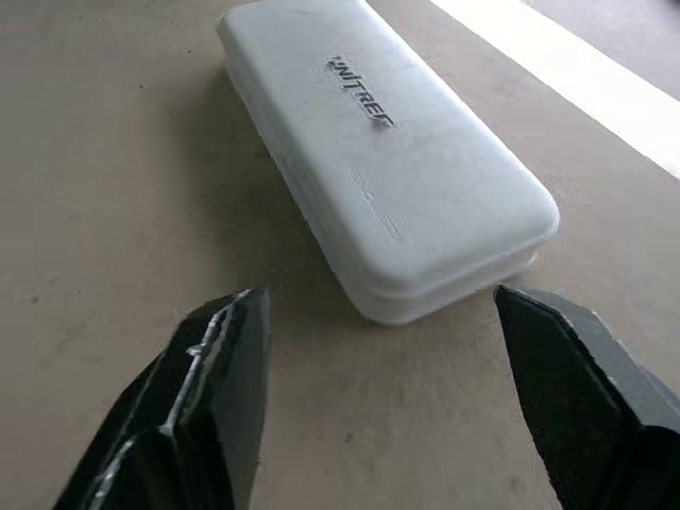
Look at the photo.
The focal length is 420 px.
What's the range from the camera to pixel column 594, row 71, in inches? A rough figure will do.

9

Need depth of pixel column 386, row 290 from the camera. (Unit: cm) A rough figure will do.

13

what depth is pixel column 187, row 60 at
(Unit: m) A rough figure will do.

0.25

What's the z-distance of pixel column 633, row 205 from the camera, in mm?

183

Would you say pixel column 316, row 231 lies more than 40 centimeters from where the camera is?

no

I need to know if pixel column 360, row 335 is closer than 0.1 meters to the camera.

no

